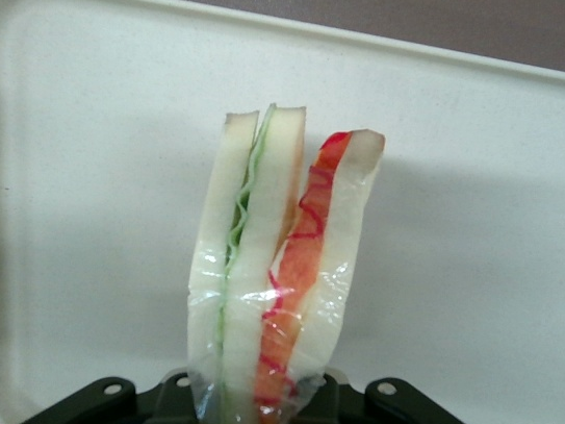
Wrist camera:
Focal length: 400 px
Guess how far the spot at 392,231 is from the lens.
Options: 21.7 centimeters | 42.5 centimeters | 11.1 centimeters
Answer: 21.7 centimeters
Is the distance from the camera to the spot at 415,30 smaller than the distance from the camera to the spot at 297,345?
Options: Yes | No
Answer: No
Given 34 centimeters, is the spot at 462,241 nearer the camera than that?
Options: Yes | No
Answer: Yes
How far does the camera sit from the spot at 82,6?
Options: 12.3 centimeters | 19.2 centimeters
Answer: 19.2 centimeters
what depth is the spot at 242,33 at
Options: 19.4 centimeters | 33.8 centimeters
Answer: 19.4 centimeters
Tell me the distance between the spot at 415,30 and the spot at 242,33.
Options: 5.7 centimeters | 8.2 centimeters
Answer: 8.2 centimeters
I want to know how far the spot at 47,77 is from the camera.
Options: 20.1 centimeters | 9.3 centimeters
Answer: 20.1 centimeters
